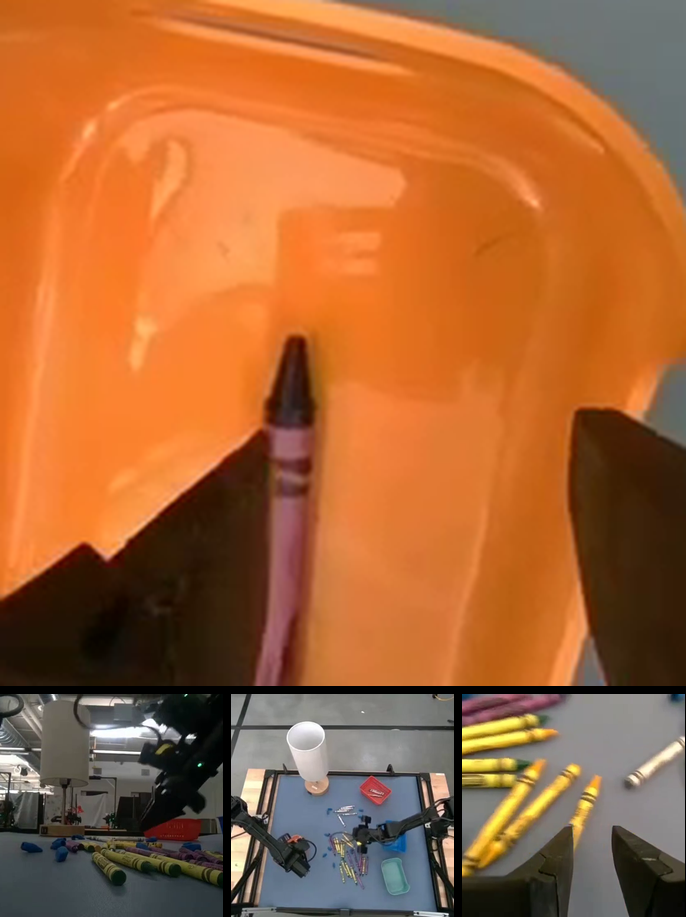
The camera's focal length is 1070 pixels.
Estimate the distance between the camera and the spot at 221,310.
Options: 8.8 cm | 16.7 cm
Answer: 16.7 cm
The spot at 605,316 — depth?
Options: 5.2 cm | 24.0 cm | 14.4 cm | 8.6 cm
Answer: 14.4 cm
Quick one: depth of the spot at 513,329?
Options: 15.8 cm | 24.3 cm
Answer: 15.8 cm
